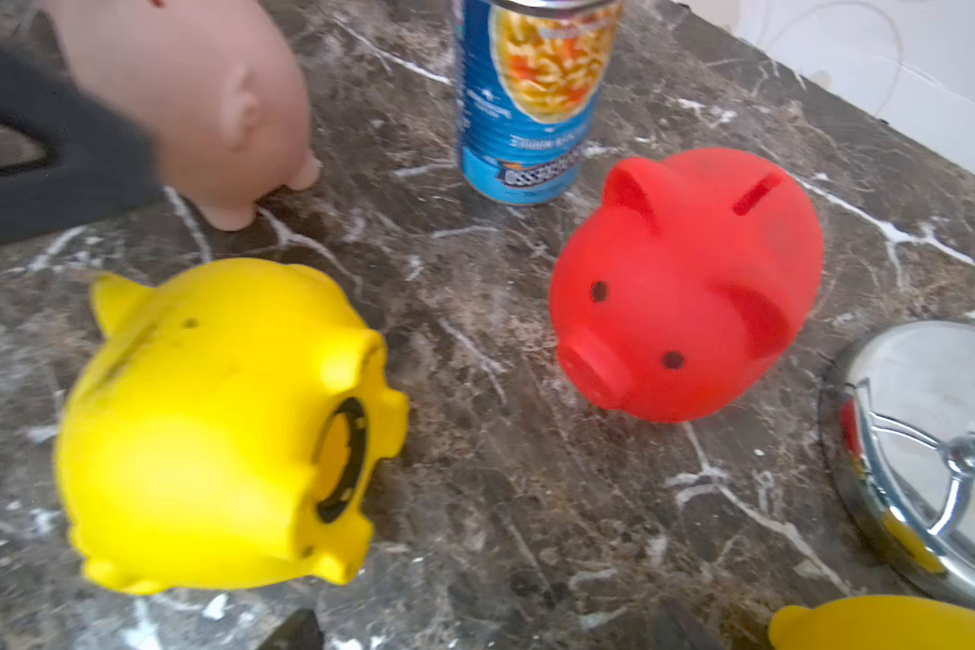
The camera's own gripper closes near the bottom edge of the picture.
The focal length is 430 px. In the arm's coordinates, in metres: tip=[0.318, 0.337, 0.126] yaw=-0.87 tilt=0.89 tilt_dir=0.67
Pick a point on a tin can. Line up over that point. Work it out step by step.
Tin can: at (532, 100)
Spot straight below the gripper: (475, 612)
Offset right in the image: about 0.022 m
Offset up in the image: about 0.218 m
Image right, in the arm's axes = (cos(yaw), sin(yaw)) = (cos(-0.87), sin(-0.87)) = (0.645, -0.764)
Image up, in the arm's axes = (-sin(yaw), cos(yaw)) = (0.764, 0.645)
Move = offset right * image right + offset up * image up = 0.022 * (0.645, -0.764) + 0.218 * (0.764, 0.645) = (0.181, 0.124) m
New position = tip + move = (0.318, 0.337) + (0.181, 0.124) = (0.499, 0.461) m
Length of the move = sqrt(0.181^2 + 0.124^2) = 0.219 m
Already lined up (within 0.02 m)? 0.219 >= 0.02, so no
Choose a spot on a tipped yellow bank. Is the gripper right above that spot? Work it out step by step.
Tipped yellow bank: at (217, 428)
Spot straight below the gripper: (475, 612)
Offset right in the image: about -0.078 m
Offset up in the image: about 0.046 m
Image right, in the arm's axes = (cos(yaw), sin(yaw)) = (cos(-0.87), sin(-0.87)) = (0.645, -0.764)
Image up, in the arm's axes = (-sin(yaw), cos(yaw)) = (0.764, 0.645)
Move = offset right * image right + offset up * image up = -0.078 * (0.645, -0.764) + 0.046 * (0.764, 0.645) = (-0.015, 0.089) m
New position = tip + move = (0.318, 0.337) + (-0.015, 0.089) = (0.303, 0.426) m
Length of the move = sqrt((-0.015)^2 + 0.089^2) = 0.090 m
Lined up (within 0.02 m)? 0.090 >= 0.02, so no
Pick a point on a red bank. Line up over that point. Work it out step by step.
Red bank: at (685, 286)
Spot straight below the gripper: (475, 612)
Offset right in the image: about 0.069 m
Offset up in the image: about 0.099 m
Image right, in the arm's axes = (cos(yaw), sin(yaw)) = (cos(-0.87), sin(-0.87)) = (0.645, -0.764)
Image up, in the arm's axes = (-sin(yaw), cos(yaw)) = (0.764, 0.645)
Move = offset right * image right + offset up * image up = 0.069 * (0.645, -0.764) + 0.099 * (0.764, 0.645) = (0.120, 0.011) m
New position = tip + move = (0.318, 0.337) + (0.120, 0.011) = (0.438, 0.348) m
Length of the move = sqrt(0.120^2 + 0.011^2) = 0.121 m
Already lined up (within 0.02 m)? 0.121 >= 0.02, so no
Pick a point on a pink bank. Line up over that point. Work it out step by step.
Pink bank: at (203, 86)
Spot straight below the gripper: (475, 612)
Offset right in the image: about -0.128 m
Offset up in the image: about 0.197 m
Image right, in the arm's axes = (cos(yaw), sin(yaw)) = (cos(-0.87), sin(-0.87)) = (0.645, -0.764)
Image up, in the arm's axes = (-sin(yaw), cos(yaw)) = (0.764, 0.645)
Move = offset right * image right + offset up * image up = -0.128 * (0.645, -0.764) + 0.197 * (0.764, 0.645) = (0.068, 0.225) m
New position = tip + move = (0.318, 0.337) + (0.068, 0.225) = (0.386, 0.562) m
Length of the move = sqrt(0.068^2 + 0.225^2) = 0.235 m
Already lined up (within 0.02 m)? 0.235 >= 0.02, so no
